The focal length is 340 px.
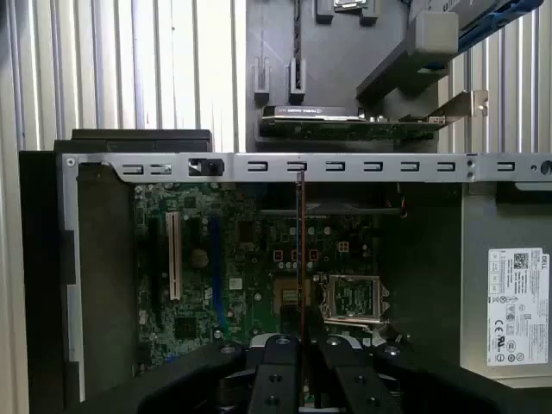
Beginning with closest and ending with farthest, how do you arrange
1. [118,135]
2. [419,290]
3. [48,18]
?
[118,135], [419,290], [48,18]

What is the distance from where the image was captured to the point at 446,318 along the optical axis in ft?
0.78

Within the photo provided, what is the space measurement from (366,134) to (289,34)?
0.431ft

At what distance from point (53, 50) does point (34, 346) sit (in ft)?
0.97

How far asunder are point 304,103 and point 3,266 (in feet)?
1.15

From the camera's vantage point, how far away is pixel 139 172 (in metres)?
0.19

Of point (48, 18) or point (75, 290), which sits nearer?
point (75, 290)

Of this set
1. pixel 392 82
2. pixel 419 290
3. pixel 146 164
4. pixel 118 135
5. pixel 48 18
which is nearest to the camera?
pixel 146 164

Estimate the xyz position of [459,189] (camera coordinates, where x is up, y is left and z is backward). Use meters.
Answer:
(0.014, -0.118, -0.219)

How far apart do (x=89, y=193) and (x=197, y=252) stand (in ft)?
0.47

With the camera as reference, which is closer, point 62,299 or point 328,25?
point 62,299

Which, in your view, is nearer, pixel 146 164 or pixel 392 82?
pixel 146 164

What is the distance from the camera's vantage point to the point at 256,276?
0.35 m

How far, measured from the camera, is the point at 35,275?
192 mm

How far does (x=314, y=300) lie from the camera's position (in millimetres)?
356

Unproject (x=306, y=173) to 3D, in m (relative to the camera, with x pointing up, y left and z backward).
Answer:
(0.021, -0.017, -0.192)

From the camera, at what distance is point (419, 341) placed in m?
0.28

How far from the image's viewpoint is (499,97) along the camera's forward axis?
373 millimetres

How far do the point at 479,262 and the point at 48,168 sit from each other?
0.873 feet

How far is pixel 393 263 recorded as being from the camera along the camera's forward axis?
327 mm

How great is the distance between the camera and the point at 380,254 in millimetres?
360

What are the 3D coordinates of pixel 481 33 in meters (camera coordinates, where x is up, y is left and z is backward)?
(0.134, -0.154, -0.253)

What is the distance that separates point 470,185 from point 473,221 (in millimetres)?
23
